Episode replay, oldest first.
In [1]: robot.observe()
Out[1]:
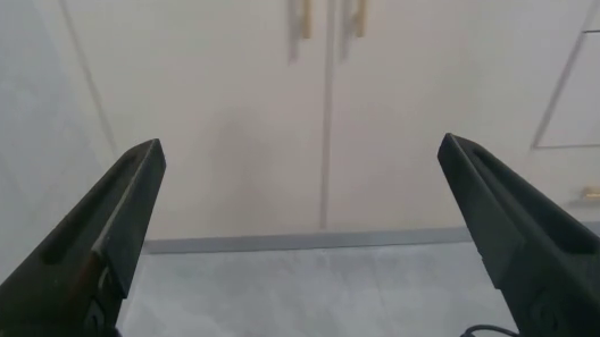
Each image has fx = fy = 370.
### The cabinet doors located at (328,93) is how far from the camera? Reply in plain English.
It's about 639 millimeters away.

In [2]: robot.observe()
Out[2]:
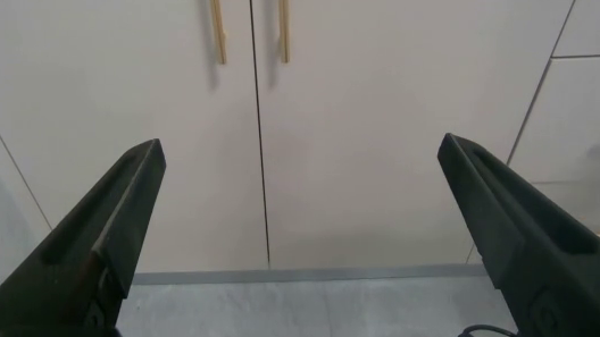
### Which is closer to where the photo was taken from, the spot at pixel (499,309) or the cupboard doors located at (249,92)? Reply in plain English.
The cupboard doors located at (249,92) is nearer the lens.

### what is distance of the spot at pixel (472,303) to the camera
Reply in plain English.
About 820 millimeters.

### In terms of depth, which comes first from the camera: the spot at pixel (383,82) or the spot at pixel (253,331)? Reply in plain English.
the spot at pixel (383,82)

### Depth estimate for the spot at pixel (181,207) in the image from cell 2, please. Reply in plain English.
Looks like 637 millimeters.

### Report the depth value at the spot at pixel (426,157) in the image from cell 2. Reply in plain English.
Maybe 606 millimeters.

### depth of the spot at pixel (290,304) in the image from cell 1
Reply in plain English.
That's 820 millimeters.

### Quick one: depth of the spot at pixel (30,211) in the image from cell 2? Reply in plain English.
Approximately 616 millimeters.

